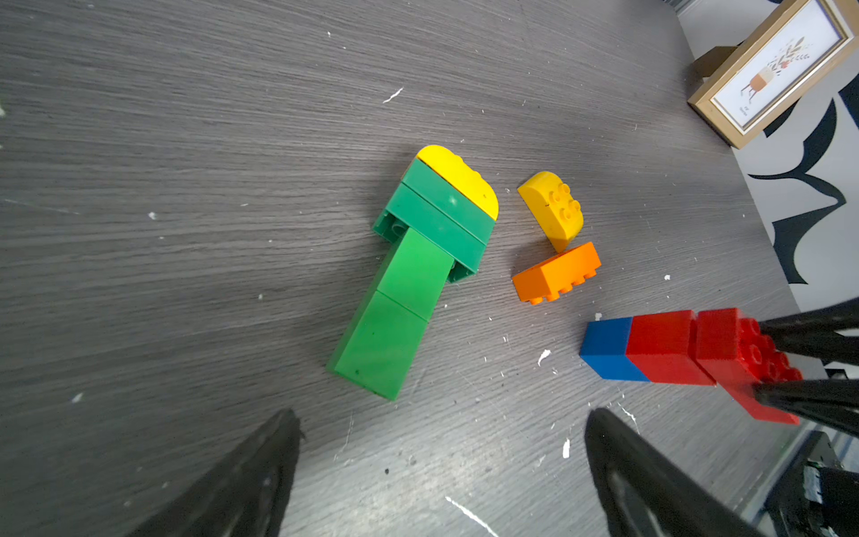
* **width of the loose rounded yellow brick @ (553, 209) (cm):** 3.6
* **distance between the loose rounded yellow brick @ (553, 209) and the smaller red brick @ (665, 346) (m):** 0.114
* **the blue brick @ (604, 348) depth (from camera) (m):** 0.225
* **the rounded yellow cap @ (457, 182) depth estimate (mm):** 184
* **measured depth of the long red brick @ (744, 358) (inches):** 6.2
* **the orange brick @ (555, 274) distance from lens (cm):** 20.4
